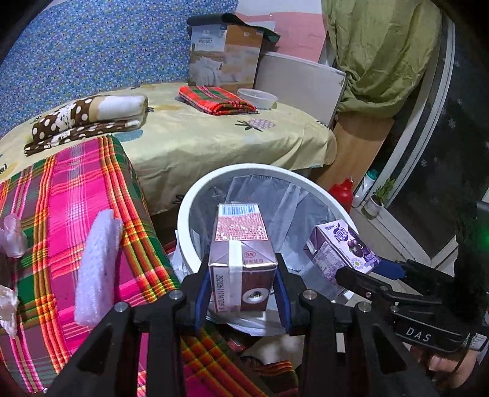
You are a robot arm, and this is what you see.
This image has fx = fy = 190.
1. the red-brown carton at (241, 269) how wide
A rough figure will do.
4 cm, roughly.
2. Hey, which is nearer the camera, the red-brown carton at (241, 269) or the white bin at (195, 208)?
It looks like the red-brown carton is nearer.
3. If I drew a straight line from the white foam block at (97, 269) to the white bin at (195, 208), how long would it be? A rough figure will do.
Approximately 14 cm.
